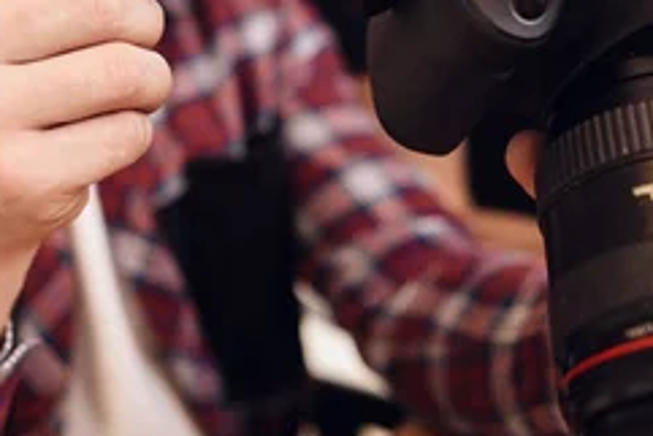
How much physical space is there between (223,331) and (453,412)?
199mm

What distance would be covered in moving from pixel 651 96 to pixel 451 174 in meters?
0.26

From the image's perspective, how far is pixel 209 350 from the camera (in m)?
0.74

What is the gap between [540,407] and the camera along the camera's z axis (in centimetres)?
56

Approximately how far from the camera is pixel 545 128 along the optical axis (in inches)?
14.1

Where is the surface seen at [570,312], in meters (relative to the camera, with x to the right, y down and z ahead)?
(0.08, 0.03, 0.33)

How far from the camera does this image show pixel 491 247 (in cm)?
69

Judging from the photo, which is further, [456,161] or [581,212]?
[456,161]

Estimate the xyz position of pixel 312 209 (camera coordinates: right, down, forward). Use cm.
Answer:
(-1, -1, 75)

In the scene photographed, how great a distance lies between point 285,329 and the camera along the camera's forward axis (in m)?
0.77

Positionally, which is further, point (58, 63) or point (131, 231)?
point (131, 231)

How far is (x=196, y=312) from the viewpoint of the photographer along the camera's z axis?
0.72 metres

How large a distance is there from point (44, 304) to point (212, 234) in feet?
0.45

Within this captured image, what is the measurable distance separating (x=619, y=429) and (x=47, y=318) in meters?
0.40

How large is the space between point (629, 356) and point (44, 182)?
0.69 ft

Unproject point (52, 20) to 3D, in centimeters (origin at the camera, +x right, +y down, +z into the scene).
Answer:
(-10, -7, 35)

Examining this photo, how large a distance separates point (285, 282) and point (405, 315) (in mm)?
118

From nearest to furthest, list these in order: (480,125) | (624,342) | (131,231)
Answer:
(624,342) → (480,125) → (131,231)

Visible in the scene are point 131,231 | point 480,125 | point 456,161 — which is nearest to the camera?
point 480,125

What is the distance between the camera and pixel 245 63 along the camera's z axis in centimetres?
74

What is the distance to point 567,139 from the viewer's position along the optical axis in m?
0.34

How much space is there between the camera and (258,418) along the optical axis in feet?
2.55

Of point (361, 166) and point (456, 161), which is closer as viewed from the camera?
point (456, 161)
